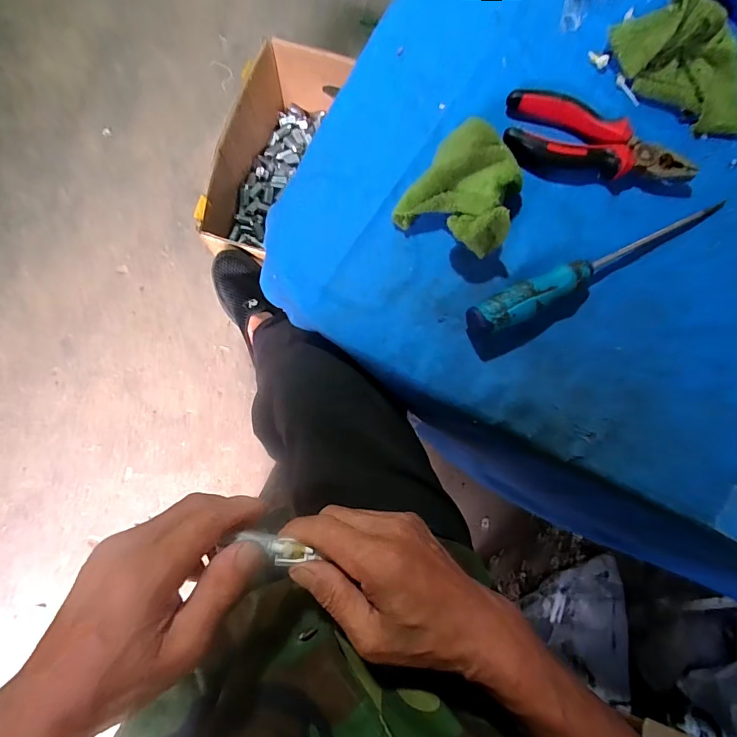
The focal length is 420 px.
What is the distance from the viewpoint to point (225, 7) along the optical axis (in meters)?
1.104

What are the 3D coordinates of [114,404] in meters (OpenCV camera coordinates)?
(-0.565, 0.084, 0.934)

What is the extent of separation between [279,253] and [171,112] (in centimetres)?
94.3

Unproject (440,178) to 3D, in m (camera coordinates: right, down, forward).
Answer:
(0.056, -0.146, 0.343)

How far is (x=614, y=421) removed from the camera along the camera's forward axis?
0.342 metres

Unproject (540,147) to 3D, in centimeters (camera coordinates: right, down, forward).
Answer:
(13.9, -17.7, 36.0)

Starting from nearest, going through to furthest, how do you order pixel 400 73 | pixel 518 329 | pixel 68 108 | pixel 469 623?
1. pixel 469 623
2. pixel 518 329
3. pixel 400 73
4. pixel 68 108

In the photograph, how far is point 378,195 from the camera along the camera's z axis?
36.3 cm

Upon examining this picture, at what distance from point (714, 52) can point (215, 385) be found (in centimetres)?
90.1

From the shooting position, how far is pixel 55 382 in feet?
3.057

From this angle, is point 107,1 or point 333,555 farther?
point 107,1

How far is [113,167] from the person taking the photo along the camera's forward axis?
3.387 ft

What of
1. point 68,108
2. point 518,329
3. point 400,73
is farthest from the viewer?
point 68,108

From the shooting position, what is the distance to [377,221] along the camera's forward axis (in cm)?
36.0

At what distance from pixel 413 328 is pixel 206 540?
0.217 m

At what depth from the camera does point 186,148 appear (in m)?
1.043

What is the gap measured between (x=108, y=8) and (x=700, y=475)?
1.473 m

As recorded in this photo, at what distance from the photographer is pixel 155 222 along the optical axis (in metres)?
1.004

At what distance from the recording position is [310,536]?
0.257 m

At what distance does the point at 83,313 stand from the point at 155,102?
529mm

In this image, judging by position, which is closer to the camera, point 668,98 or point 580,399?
point 580,399

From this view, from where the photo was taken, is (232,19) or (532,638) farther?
(232,19)

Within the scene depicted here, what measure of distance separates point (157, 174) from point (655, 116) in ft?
3.331
